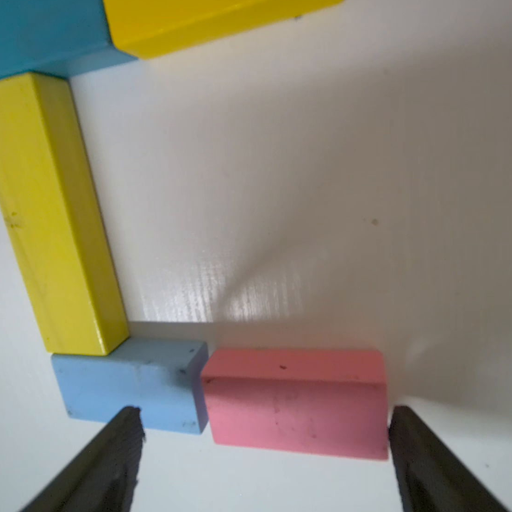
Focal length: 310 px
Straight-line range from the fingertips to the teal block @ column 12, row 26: 13 cm.
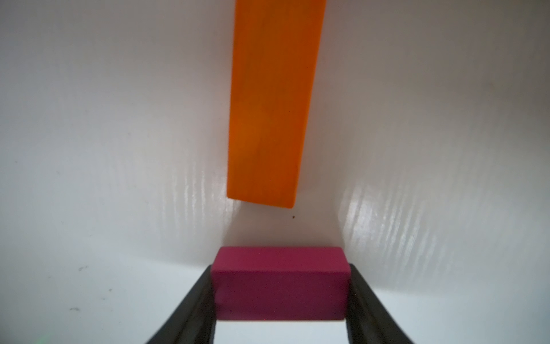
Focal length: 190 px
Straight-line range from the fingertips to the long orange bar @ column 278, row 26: 10 cm.
